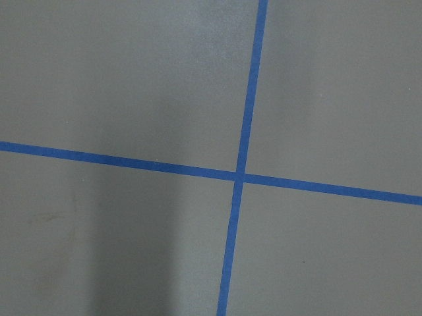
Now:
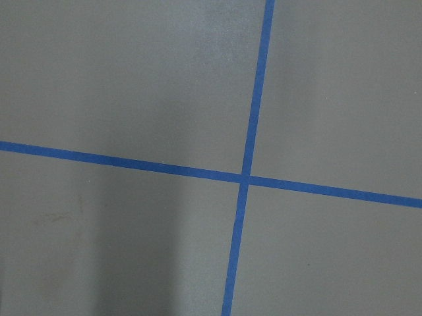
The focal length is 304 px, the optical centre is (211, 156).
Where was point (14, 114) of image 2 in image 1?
[7, 113]
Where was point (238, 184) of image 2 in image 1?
[232, 182]
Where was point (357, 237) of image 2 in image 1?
[352, 234]
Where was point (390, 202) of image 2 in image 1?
[385, 199]
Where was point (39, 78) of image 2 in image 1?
[32, 77]
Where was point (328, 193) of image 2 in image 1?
[323, 191]
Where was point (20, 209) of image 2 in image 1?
[14, 208]
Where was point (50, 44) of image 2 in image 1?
[43, 42]
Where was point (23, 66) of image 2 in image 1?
[16, 65]
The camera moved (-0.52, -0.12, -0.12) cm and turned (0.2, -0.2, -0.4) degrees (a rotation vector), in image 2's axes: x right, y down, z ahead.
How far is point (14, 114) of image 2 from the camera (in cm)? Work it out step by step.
Same point in image 1: (7, 113)
Lens distortion: small
Corrected for the turn = (7, 113) rotated by (-0.2, 0.2, 0.4) degrees = (9, 113)
Parallax in x = 9 - 14 = -5 px, too small to triangulate
Depth ≈ 33.5 cm
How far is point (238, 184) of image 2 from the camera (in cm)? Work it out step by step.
Same point in image 1: (232, 182)
Lens distortion: small
Corrected for the turn = (232, 182) rotated by (-0.2, 0.2, 0.4) degrees = (233, 183)
Parallax in x = 233 - 238 = -5 px, too small to triangulate
Depth ≈ 33.7 cm
